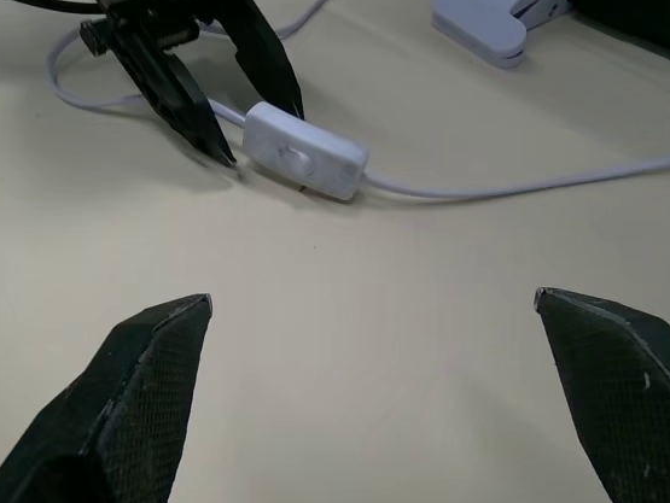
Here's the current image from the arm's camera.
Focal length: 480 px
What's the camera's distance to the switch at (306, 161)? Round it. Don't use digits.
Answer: nine inches
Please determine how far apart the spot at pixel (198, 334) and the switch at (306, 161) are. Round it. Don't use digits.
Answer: six inches
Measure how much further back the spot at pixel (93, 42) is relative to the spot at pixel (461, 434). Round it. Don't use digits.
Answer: three inches
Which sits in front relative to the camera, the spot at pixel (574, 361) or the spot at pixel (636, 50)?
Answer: the spot at pixel (574, 361)
